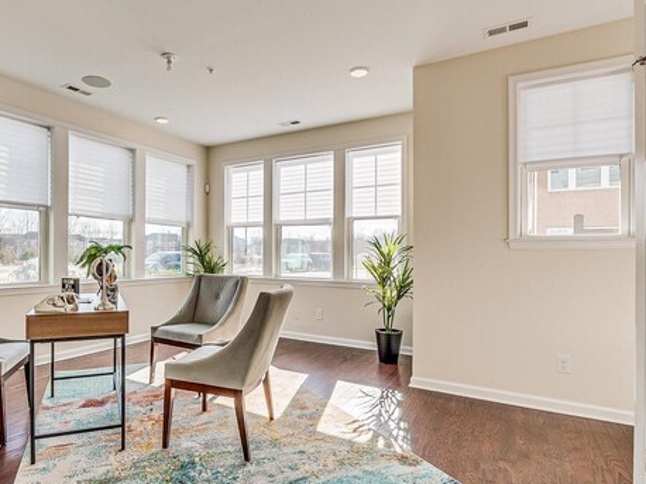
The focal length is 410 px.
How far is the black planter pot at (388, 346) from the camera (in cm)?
407.4
